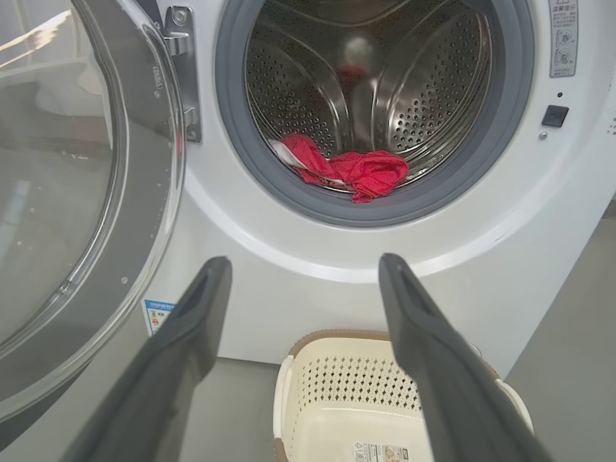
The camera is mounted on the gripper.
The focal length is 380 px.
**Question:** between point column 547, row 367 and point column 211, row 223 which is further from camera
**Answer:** Point column 547, row 367.

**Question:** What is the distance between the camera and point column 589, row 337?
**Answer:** 750 millimeters.

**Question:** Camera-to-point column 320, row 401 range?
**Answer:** 585 millimeters.

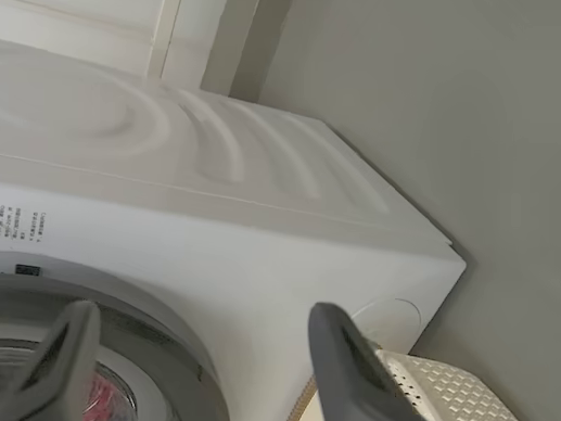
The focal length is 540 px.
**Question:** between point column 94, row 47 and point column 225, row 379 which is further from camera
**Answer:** Point column 94, row 47.

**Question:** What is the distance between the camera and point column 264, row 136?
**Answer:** 646 millimeters.

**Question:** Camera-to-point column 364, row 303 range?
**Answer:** 557 millimeters.

